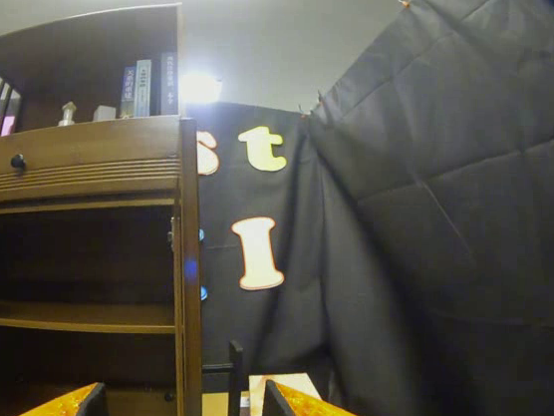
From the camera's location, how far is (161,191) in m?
0.467

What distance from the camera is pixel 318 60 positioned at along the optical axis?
182.5cm

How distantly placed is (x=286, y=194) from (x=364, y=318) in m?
0.693

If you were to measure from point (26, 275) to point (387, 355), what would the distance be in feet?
3.754

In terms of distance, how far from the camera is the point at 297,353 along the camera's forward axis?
1.177 meters

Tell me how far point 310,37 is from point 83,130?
1837 mm

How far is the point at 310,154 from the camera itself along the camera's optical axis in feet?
5.146

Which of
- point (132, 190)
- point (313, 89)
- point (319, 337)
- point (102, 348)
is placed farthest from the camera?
point (313, 89)

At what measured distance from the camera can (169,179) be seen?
1.547 ft

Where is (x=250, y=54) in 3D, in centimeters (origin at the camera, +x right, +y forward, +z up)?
(-9.0, 178.2, 107.8)

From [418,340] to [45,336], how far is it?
1.111 m

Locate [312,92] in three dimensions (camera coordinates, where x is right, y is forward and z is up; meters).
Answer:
(0.247, 1.804, 0.775)

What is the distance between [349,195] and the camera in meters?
1.215

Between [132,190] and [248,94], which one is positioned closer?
[132,190]

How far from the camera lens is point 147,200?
1.505ft

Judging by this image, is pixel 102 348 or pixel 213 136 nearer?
pixel 102 348

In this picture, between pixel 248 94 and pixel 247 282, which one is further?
pixel 248 94

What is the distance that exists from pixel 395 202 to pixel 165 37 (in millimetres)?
821

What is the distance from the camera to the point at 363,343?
0.988 metres

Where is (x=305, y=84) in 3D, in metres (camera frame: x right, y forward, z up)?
(0.213, 1.809, 0.838)

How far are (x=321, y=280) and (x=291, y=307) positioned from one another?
17.8 centimetres

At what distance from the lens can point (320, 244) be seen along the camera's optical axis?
1.352 metres

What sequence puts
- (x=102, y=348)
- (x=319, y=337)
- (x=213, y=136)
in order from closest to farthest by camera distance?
(x=102, y=348), (x=319, y=337), (x=213, y=136)
